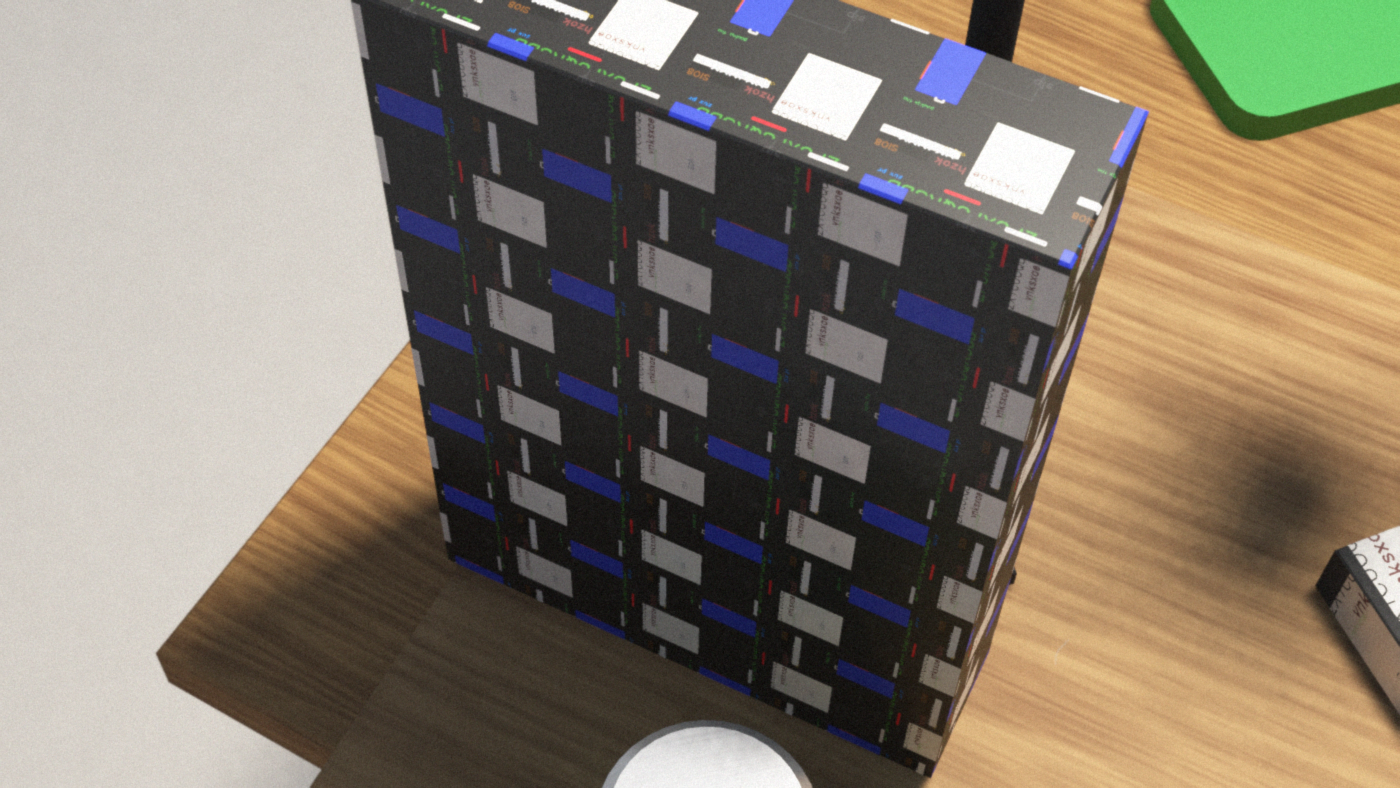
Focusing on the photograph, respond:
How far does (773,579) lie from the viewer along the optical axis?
66.0 cm

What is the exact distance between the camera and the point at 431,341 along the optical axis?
0.643 metres

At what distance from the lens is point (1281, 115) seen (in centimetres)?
88.5

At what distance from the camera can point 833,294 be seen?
0.526 meters

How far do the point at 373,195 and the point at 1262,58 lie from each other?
1110mm

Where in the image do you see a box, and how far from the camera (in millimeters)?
[744,325], 555 millimeters

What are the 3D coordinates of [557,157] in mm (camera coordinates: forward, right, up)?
(535, -38, 63)

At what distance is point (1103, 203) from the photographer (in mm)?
486

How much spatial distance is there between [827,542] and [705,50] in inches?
7.07

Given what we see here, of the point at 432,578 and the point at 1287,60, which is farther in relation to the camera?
the point at 1287,60

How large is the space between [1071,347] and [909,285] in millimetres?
76

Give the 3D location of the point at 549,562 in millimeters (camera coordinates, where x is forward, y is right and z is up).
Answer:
(728, -55, -61)

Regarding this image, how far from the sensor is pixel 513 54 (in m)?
0.511

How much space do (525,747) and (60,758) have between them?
37.33 inches

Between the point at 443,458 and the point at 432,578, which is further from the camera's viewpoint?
the point at 432,578

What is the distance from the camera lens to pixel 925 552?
603 mm

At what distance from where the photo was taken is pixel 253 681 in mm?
739

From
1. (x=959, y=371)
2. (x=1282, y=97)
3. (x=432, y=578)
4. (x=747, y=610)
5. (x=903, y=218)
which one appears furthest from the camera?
(x=1282, y=97)
